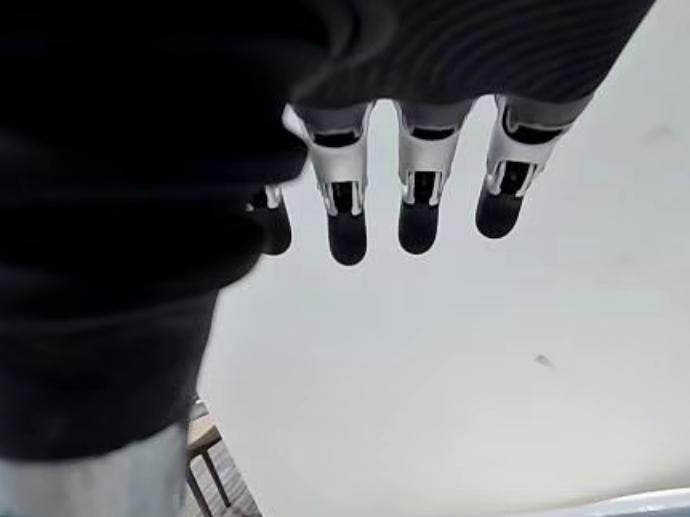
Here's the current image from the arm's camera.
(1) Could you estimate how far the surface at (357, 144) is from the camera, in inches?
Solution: about 5.9 inches
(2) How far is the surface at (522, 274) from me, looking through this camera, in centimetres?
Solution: about 52.9 centimetres
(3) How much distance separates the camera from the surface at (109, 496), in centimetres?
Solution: about 6.0 centimetres
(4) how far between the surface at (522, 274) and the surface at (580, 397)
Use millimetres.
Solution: about 159 millimetres
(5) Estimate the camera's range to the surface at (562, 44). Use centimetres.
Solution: about 7.8 centimetres
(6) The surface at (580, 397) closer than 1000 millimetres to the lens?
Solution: yep
